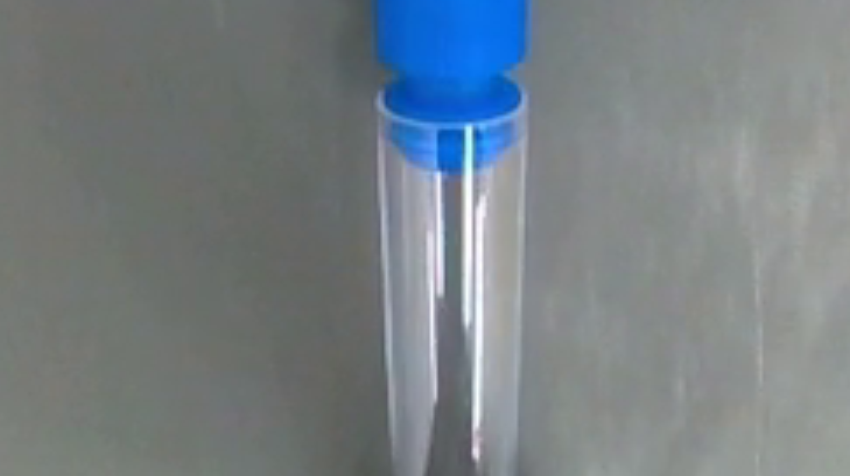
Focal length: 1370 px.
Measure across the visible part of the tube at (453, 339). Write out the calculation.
True span ≈ 1.3 cm
Edges: (386, 339), (519, 339)
Apparent span = 519 - 386 = 133 px
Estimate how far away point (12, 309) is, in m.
0.130
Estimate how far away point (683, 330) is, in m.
0.138
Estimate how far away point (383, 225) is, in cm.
12.6
